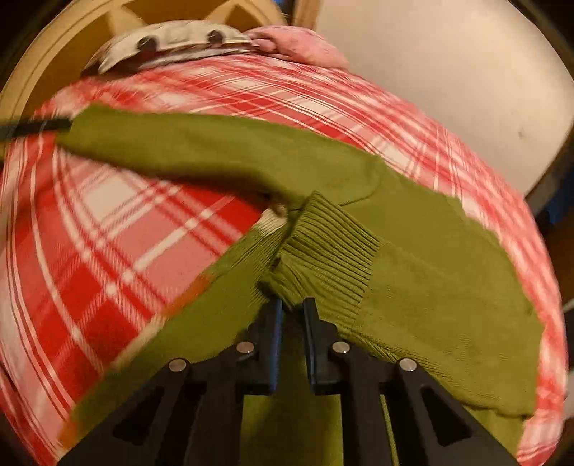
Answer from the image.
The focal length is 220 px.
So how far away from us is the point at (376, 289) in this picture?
13.6 centimetres
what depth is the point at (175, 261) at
12.0 centimetres
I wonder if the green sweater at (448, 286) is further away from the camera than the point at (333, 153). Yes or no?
No
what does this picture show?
A crumpled olive green garment lies on a red and white striped cloth, with dark gripper fingers reaching in from the bottom.
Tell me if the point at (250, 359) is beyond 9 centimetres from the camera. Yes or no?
No
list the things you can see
green garment, red and white striped cloth, dark gripper fingers
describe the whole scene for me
An olive green long-sleeved garment is spread loosely over a red and white striped fabric, with one sleeve stretched toward the upper left and part of it folded over in the middle. Two dark gripper fingers come up from the bottom edge near the fold. Some pinkish and dark patterned material is visible at the top.
